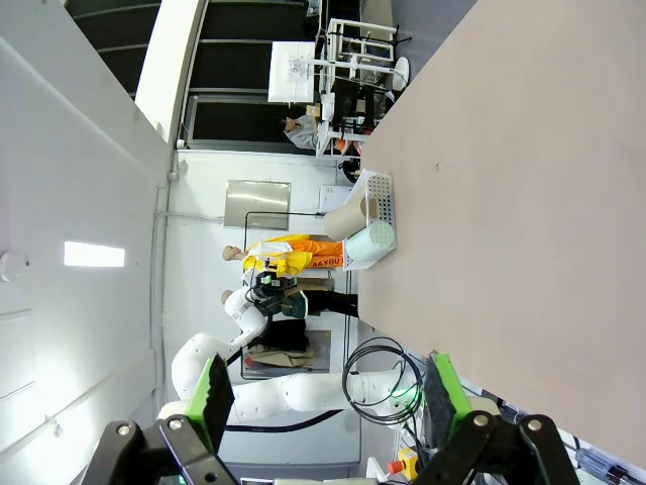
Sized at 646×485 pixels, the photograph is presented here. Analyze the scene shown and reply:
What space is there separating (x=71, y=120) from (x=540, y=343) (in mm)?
2764

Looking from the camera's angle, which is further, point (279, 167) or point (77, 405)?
point (279, 167)

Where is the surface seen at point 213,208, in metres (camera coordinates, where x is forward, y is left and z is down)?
(4.359, 1.355, -0.594)

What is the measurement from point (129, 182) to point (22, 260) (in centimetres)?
173.9

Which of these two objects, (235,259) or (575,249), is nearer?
(575,249)

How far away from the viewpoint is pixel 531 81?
36.6 cm

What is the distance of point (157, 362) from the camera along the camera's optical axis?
4.02m

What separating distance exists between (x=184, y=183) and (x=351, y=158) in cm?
212.6

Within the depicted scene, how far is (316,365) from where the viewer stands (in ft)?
14.03

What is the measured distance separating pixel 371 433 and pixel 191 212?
132.80 inches

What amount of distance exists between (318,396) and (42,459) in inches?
80.61

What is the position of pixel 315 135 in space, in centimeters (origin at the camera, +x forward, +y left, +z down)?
(386.6, 9.0, -132.1)

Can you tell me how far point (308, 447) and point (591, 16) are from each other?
15.230 ft

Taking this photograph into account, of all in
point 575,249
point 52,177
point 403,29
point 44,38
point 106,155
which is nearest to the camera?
point 575,249

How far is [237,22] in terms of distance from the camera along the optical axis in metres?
4.23

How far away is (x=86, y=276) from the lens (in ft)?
7.92

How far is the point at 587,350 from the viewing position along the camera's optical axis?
28.5cm

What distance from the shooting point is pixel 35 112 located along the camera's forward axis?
61.30 inches

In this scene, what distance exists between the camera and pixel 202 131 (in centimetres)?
433.8

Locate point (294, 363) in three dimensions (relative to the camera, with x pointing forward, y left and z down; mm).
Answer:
(3941, 325, 1173)

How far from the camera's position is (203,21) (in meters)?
4.15

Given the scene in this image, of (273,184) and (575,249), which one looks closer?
(575,249)

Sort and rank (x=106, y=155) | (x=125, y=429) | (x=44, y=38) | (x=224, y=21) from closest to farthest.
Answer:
(x=125, y=429) → (x=44, y=38) → (x=106, y=155) → (x=224, y=21)
